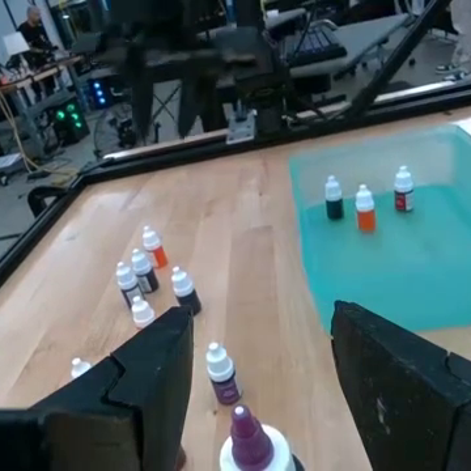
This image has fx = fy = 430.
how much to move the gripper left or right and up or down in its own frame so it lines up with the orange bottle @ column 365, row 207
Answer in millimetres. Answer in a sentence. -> The gripper should go 135 mm to the right and 59 mm down.
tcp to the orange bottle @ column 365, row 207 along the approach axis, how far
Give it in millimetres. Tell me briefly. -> Around 315 mm forward.
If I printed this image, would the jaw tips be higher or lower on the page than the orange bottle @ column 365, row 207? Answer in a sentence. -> In the image, the jaw tips appear lower than the orange bottle @ column 365, row 207.
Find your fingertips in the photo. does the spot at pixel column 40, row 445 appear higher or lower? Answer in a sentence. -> The spot at pixel column 40, row 445 is lower in the photo.
